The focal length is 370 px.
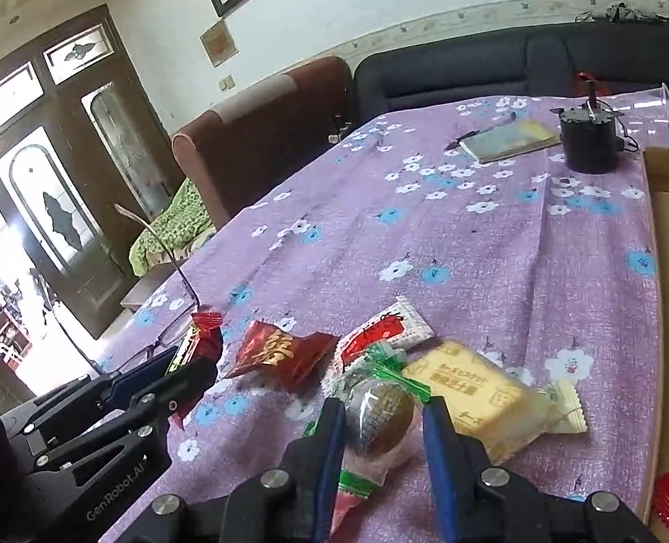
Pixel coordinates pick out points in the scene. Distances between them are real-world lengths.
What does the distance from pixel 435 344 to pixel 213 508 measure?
16.2 cm

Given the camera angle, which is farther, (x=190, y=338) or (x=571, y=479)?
(x=190, y=338)

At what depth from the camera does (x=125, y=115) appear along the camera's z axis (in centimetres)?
272.5

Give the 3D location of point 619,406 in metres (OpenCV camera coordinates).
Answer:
(0.129, 0.060, 0.120)

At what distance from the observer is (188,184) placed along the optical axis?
2.695 metres

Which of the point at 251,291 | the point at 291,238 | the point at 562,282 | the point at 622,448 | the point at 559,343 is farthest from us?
the point at 291,238

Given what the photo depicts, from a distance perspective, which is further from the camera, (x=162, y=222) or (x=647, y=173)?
(x=162, y=222)

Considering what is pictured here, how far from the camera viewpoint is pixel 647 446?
0.326 ft

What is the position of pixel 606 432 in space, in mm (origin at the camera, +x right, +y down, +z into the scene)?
(118, 69, 115)

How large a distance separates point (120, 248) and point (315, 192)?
9.886ft

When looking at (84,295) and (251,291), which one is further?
(84,295)

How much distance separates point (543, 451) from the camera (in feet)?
0.413

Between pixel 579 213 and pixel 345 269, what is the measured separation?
0.196 m

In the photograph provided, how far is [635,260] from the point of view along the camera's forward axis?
17.7 centimetres

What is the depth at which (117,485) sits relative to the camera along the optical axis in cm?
9.8

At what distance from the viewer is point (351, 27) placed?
1626 millimetres

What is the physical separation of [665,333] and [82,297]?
133.32 inches

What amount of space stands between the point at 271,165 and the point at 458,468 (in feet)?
5.098

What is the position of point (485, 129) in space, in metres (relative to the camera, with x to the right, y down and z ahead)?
(0.199, -0.202, 0.445)

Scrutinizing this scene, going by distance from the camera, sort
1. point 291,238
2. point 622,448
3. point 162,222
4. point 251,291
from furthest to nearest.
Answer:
1. point 162,222
2. point 291,238
3. point 251,291
4. point 622,448

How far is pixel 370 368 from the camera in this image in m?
0.193

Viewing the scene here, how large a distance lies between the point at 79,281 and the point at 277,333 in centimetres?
315.0

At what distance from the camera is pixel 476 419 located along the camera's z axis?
12.8cm
